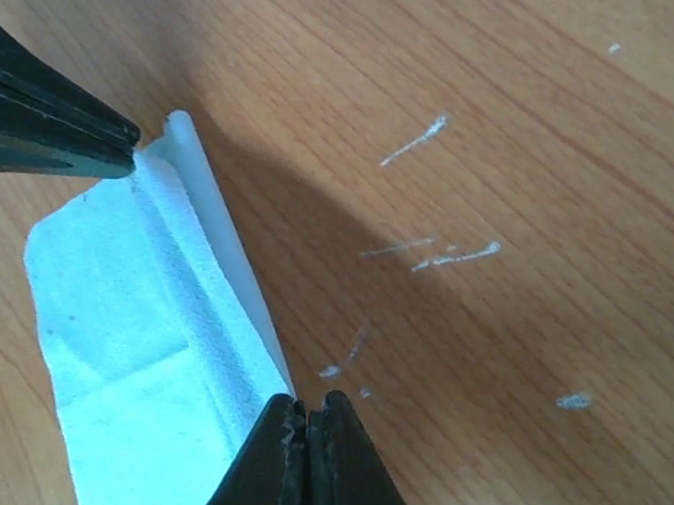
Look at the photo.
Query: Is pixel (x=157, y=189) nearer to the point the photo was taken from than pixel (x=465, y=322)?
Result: nope
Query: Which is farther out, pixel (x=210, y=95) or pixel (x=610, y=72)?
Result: pixel (x=210, y=95)
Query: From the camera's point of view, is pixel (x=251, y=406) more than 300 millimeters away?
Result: nope
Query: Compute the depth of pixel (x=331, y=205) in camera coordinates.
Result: approximately 146 millimeters
